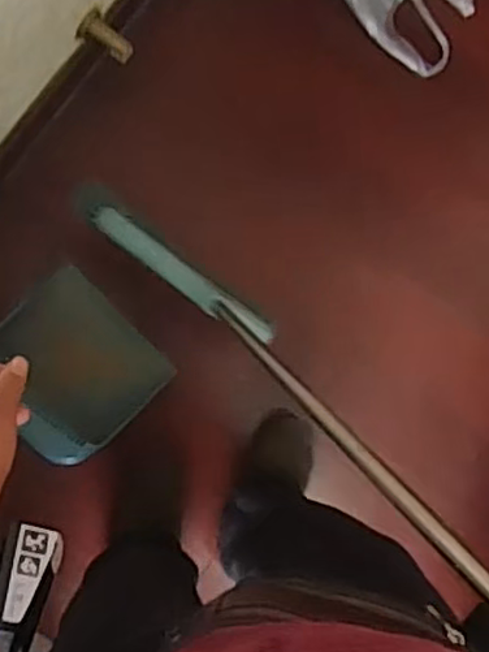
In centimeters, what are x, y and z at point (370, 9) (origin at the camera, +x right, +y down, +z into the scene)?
(20.0, -50.6, 121.8)

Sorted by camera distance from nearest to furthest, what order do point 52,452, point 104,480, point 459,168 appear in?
point 52,452 < point 104,480 < point 459,168

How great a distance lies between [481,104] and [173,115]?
0.502 meters

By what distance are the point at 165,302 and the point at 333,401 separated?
12.60 inches

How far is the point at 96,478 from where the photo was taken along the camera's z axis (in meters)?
1.140

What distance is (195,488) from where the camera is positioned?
1168 mm

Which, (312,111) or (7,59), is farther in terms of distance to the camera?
(312,111)

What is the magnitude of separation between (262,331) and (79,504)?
39.6 cm

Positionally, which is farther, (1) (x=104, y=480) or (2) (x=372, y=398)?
(2) (x=372, y=398)

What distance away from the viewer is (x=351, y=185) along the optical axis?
49.69 inches

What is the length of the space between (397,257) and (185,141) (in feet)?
1.289

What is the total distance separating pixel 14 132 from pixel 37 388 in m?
0.372

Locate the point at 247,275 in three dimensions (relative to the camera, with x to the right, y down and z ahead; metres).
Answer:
(0.004, -0.084, 1.263)

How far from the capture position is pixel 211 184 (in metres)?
1.243

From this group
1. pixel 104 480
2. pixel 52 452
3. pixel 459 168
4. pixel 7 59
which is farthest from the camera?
pixel 459 168

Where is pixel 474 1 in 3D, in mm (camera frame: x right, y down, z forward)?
(386, -547, 1296)

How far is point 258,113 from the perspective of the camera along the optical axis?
1237 mm

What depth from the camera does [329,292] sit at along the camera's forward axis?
1277 mm

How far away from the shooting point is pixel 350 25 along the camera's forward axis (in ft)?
3.995

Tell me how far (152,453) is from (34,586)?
734mm

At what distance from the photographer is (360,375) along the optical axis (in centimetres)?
128.7

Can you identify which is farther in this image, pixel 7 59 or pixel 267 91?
pixel 267 91

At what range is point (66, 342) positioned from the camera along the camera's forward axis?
3.439 feet
